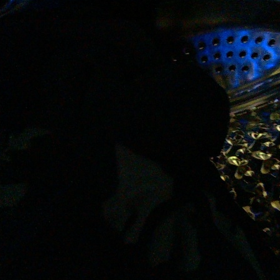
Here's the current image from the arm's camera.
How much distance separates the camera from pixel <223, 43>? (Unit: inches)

Its depth is about 12.4 inches.

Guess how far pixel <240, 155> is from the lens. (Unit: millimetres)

Estimated at 310 millimetres.

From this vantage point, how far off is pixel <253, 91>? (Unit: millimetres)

Maybe 341 millimetres.

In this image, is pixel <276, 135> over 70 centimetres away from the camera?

no

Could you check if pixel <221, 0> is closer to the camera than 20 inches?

yes

